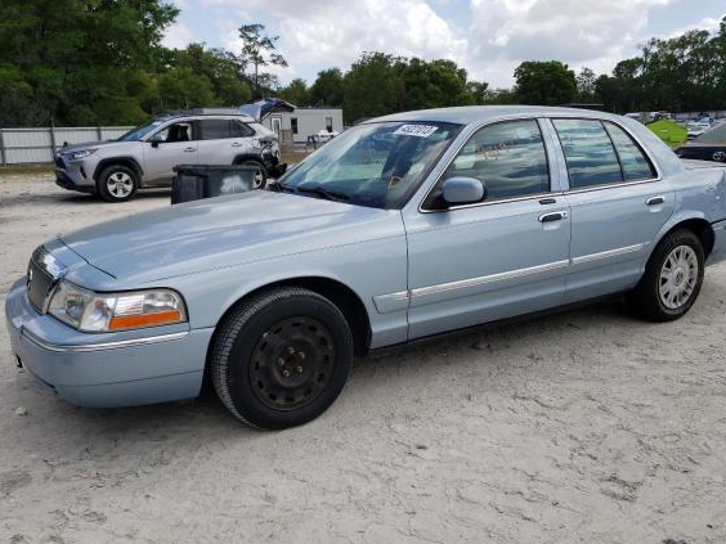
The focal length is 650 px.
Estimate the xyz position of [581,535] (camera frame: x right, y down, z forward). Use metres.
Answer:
(0.83, 1.01, 2.45)

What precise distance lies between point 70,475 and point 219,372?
79 centimetres

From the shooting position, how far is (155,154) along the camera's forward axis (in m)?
12.8

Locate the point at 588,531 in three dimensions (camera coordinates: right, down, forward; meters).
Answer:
(0.87, 1.00, 2.47)

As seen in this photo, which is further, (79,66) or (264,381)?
(79,66)

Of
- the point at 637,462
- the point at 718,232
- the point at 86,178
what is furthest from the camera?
the point at 86,178

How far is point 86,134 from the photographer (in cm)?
2720

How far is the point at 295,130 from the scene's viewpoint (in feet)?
225

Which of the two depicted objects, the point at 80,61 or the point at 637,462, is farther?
the point at 80,61

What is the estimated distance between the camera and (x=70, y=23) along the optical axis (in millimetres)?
35836

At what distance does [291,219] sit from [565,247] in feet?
5.74

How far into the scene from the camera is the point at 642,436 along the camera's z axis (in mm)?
3170

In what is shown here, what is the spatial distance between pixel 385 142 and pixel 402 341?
1311 millimetres

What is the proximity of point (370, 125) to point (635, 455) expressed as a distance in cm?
272

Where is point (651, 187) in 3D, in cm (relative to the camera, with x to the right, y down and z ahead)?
(202, -60, 449)

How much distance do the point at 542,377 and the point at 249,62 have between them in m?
80.9

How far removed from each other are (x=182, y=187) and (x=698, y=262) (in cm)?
488

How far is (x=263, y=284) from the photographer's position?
308 centimetres

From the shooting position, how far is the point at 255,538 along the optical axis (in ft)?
8.10

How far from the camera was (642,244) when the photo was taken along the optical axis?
4427 millimetres

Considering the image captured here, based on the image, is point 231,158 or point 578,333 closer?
point 578,333

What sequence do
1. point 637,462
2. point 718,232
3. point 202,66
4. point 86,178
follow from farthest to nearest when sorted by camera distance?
point 202,66 → point 86,178 → point 718,232 → point 637,462

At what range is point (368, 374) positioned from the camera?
399 cm
